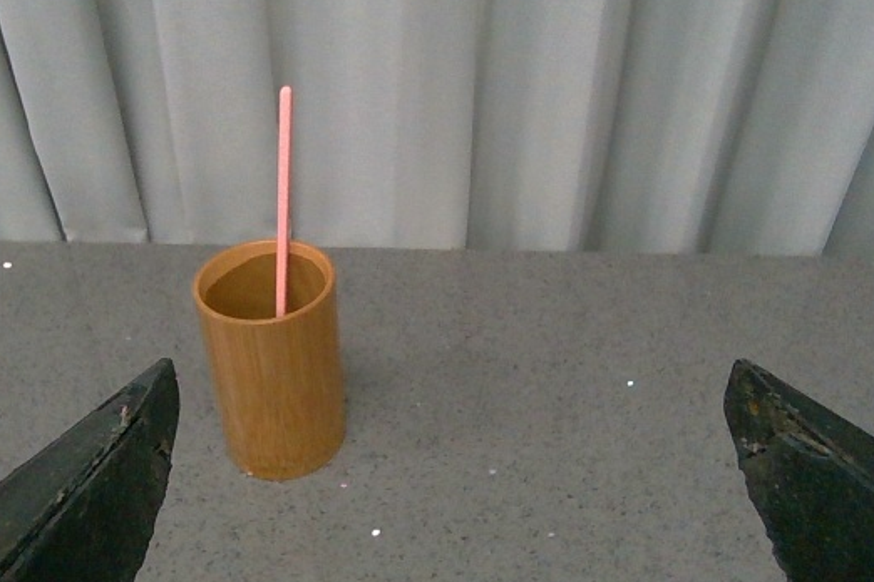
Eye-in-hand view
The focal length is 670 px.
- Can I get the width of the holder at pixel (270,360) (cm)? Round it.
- It's about 7 cm across.
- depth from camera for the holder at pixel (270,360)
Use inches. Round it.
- Roughly 14 in from the viewpoint.
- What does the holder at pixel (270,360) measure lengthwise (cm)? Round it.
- Roughly 15 cm at its longest.
